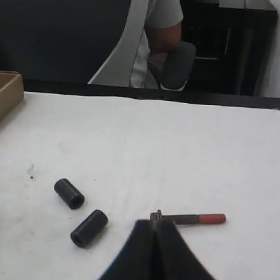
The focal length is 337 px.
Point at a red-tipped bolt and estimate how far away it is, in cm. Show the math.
Pixel: (186, 218)
Endpoints: (150, 216), (225, 220)
Apparent span = sqrt((225 - 150)^2 + (220 - 216)^2) = 75 px
Physical span ≈ 7.7 cm
Depth = focal length * physical span / apparent span = 337 * 7.7 / 75 = 34.6 cm
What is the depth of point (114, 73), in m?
0.781
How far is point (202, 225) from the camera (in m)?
0.341
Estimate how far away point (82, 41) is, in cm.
71.3
